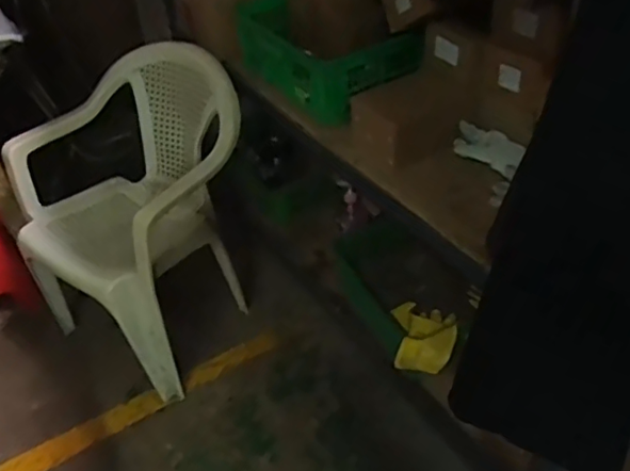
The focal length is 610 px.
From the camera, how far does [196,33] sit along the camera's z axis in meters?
1.494

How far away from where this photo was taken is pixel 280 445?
4.863 ft

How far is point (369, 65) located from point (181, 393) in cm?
93.4

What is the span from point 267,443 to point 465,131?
2.917ft

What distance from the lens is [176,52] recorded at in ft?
4.786

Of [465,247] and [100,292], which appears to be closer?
[465,247]

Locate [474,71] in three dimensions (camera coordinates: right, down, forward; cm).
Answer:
(29.0, -29.7, 110.7)

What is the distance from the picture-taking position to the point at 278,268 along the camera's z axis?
1.697 metres

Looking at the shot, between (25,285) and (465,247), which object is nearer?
(465,247)

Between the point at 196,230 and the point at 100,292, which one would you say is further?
the point at 196,230

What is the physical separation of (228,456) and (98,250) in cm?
59.8

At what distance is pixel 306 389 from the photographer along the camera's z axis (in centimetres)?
153.7

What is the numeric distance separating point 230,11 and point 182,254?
23.65 inches

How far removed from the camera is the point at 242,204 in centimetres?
170.3

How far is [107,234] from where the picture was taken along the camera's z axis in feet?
4.802

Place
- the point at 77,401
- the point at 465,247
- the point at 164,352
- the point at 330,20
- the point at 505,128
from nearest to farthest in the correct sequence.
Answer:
1. the point at 465,247
2. the point at 505,128
3. the point at 330,20
4. the point at 164,352
5. the point at 77,401

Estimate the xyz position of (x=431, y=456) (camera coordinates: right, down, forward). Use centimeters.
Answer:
(26.0, 49.5, 135.1)

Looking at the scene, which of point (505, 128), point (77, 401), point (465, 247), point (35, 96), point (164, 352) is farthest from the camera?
point (35, 96)

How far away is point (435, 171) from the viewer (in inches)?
43.00

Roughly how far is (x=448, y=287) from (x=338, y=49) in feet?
2.120

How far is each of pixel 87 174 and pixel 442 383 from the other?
5.158 ft

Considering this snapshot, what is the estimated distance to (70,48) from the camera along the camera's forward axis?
2259 mm

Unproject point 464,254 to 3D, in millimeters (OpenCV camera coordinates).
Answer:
(242, 30, 986)
